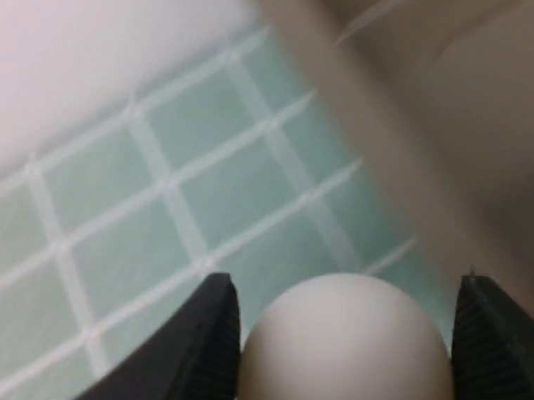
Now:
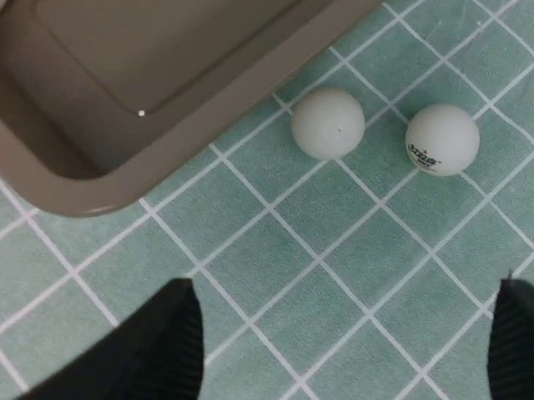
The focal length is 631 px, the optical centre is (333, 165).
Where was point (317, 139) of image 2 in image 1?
out of view
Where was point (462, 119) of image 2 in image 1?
out of view
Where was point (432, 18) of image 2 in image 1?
out of view
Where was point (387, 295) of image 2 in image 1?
out of view
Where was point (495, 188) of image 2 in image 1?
out of view
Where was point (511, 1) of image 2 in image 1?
out of view
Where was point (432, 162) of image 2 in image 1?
out of view
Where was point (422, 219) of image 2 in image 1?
out of view
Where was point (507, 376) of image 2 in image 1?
on the gripper
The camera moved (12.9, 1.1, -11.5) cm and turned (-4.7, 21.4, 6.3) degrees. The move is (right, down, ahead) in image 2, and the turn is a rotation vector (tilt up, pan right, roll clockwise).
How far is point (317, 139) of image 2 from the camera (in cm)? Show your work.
Match in image 1: out of view, so can't triangulate
Estimated depth ≈ 32.4 cm
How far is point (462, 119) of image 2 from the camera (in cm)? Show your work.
Match in image 1: out of view, so can't triangulate
Estimated depth ≈ 33.5 cm
